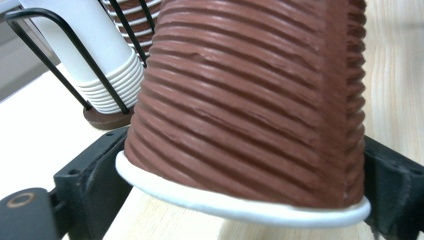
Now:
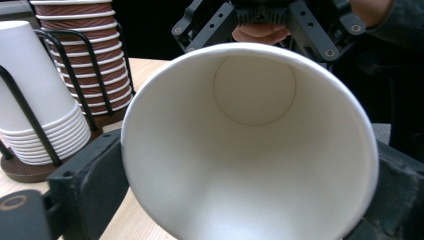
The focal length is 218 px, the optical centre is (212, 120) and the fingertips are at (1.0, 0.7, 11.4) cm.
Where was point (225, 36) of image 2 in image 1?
out of view
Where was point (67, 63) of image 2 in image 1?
[118, 10]
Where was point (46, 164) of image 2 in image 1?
[116, 113]
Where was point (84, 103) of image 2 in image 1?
[140, 51]
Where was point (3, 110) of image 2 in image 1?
[72, 63]
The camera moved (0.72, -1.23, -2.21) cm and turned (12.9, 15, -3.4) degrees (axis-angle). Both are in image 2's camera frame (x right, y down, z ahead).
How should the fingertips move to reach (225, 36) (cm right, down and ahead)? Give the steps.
Same point in image 1: out of view, so can't triangulate
Estimated depth ≈ 16.4 cm
Right of the camera = (x − centre x) × depth ÷ focal length = (225 − 212) × 16.4 ÷ 218 = 1.0 cm
Down from the camera = (y − centre y) × depth ÷ focal length = (36 − 120) × 16.4 ÷ 218 = -6.3 cm
From the fingertips = (right, down, depth) − fingertips = (1.0, -6.3, 16.4) − (1.0, 0.7, 11.4) = (0.0, -7.0, 5.0) cm
Is that point where the fingertips would close? no
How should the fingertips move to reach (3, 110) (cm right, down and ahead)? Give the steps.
Same point in image 1: (72, 63)
Lens distortion: small
With the camera's turn undone = (72, 63) rotated by (-12.9, -15, 3.4) degrees = (-15, 95)
Parallax in x = -15 − 3 = -18 px
Pixels from centre = -15 − 212 = -227 px
Depth = (focal length × move right − pixels from centre × move ahead) ÷ parallax = (218 × 0.72 − (-227) × (-2.21)) ÷ (-18) = (156.96 − 501.67) ÷ (-18) = -344.71 ÷ (-18) = 19.2 cm
Right of the camera ≈ -18.6 cm
Down from the camera ≈ -0.9 cm
From the fingertips = (right, down, depth) − fingertips = (-18.6, -0.9, 19.2) − (1.0, 0.7, 11.4) = (-19.6, -1.6, 7.8) cm
Is that point where the fingertips would close? no
